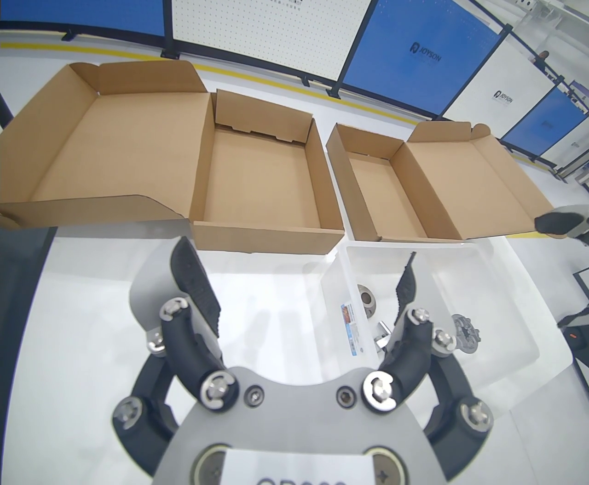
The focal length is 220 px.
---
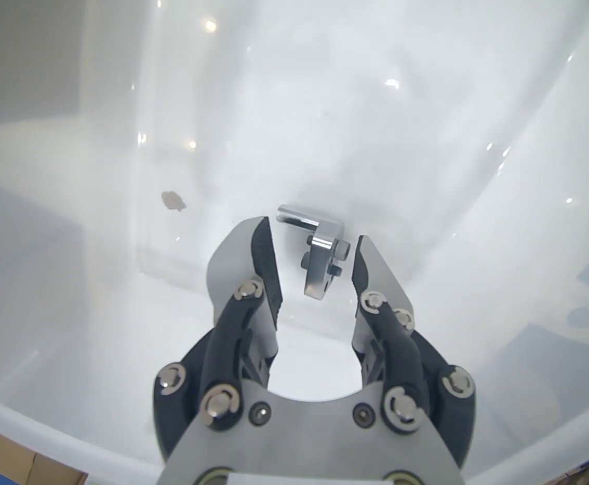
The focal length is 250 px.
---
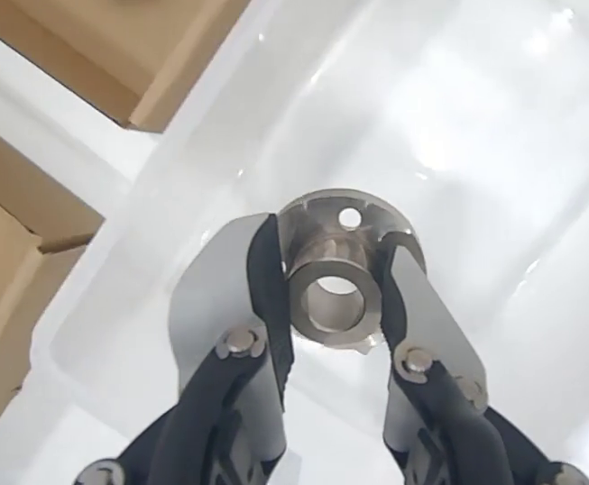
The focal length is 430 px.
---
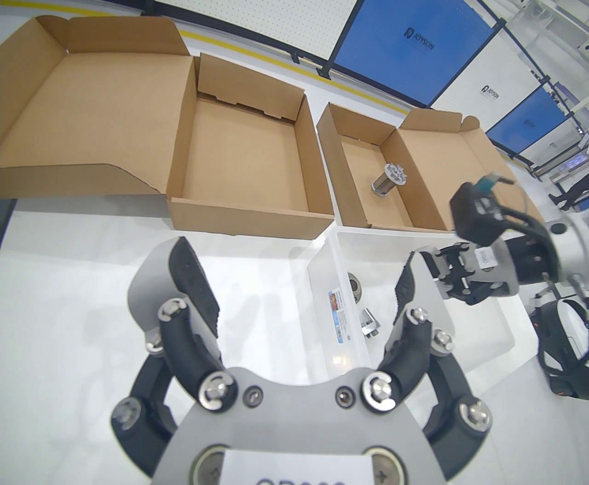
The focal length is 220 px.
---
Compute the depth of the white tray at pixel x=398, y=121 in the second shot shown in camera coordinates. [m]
approx. 0.108 m

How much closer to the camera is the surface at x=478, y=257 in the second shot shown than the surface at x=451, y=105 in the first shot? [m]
2.152 m

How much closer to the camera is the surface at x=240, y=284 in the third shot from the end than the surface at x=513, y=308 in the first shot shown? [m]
0.226 m

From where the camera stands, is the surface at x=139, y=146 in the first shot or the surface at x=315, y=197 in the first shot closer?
the surface at x=139, y=146 in the first shot

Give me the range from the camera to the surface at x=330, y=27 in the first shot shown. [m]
approx. 1.549 m

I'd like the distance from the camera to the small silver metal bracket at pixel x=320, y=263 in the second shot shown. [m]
approx. 0.123 m

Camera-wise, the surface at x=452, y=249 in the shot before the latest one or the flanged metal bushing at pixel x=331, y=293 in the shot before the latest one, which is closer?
the flanged metal bushing at pixel x=331, y=293 in the shot before the latest one

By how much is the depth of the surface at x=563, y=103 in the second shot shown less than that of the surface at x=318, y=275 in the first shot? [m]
0.266 m

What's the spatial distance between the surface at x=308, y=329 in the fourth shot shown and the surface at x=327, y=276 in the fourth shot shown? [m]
approx. 0.082 m

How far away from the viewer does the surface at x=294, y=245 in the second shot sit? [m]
approx. 0.147 m

